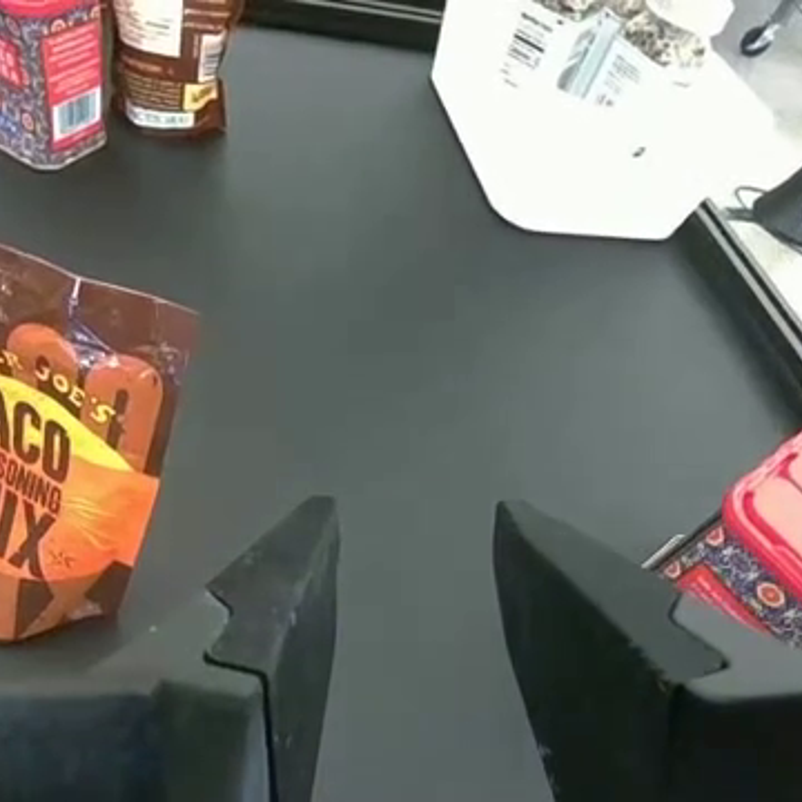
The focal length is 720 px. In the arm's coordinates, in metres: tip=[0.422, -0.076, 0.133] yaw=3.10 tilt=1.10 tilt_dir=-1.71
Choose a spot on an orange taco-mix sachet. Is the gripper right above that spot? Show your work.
Orange taco-mix sachet: at (27, 455)
Where the gripper would land: (298, 777)
Offset right in the image ≈ -0.080 m
Offset up in the image ≈ 0.049 m
Image right, in the arm's axes = (cos(yaw), sin(yaw)) = (cos(3.10), sin(3.10)) = (-0.999, 0.042)
Image up, in the arm's axes = (-sin(yaw), cos(yaw)) = (-0.042, -0.999)
Move = offset right · image right + offset up · image up = -0.080 · (-0.999, 0.042) + 0.049 · (-0.042, -0.999) = (0.078, -0.052) m
Goal = tip + move = (0.422, -0.076) + (0.078, -0.052) = (0.500, -0.128) m
Length of the move = √(0.078² + (-0.052)²) = 0.094 m
Lined up (within 0.02 m)? 0.094 ≥ 0.02, so no
